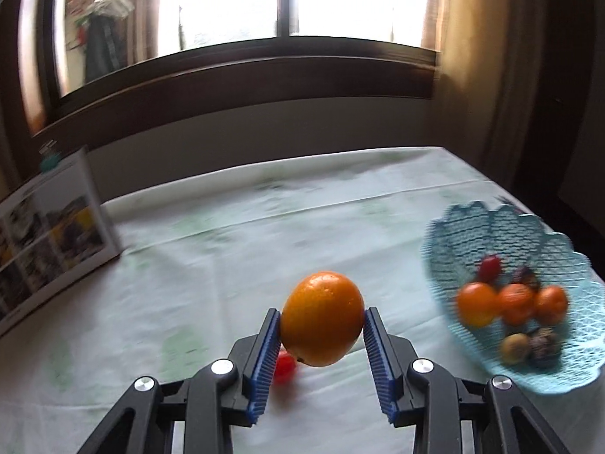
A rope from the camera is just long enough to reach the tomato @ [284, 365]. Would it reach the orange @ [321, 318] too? yes
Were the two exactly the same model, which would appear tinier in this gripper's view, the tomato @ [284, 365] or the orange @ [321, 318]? the tomato
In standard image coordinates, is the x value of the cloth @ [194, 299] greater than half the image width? no
